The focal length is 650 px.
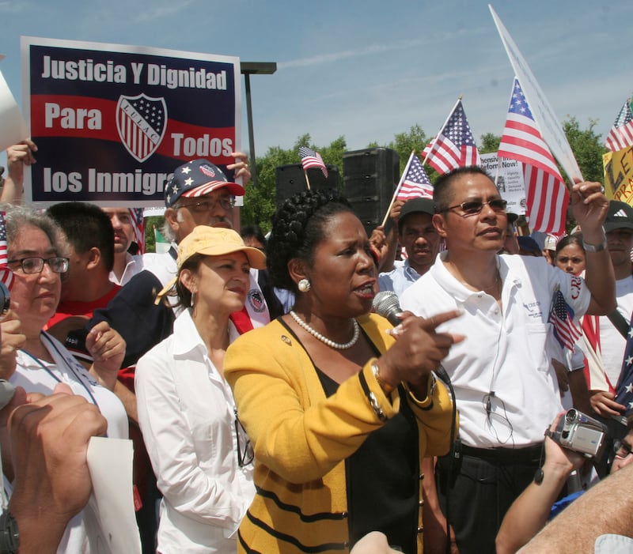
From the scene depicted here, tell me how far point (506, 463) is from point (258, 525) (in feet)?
4.44

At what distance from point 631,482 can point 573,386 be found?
128 inches

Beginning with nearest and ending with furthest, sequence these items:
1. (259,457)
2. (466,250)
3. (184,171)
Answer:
(259,457), (466,250), (184,171)

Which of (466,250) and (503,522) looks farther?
(466,250)

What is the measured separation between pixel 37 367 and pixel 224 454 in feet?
2.86

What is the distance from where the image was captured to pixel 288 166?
36.6 feet

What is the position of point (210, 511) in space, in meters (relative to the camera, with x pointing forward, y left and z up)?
(2.70, 0.44, -0.98)

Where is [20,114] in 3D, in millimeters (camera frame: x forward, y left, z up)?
(2533, 1158, 639)

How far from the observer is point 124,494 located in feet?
5.15

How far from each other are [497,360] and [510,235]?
405cm

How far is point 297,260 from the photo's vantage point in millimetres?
2547

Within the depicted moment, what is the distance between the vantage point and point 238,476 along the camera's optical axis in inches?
113

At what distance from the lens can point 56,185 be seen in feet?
13.9

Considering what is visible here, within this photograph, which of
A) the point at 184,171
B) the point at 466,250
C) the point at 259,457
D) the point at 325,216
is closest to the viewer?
the point at 259,457

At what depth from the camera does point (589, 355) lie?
4773 mm

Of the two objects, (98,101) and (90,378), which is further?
(98,101)

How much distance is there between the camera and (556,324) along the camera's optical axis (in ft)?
11.3

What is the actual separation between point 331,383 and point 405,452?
14.0 inches

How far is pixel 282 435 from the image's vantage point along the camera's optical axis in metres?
1.90

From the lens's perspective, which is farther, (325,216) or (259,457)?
(325,216)

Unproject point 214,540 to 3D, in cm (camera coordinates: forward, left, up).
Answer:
(278, 44, -114)

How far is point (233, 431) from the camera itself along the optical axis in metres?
2.87

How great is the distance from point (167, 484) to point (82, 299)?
1.72m
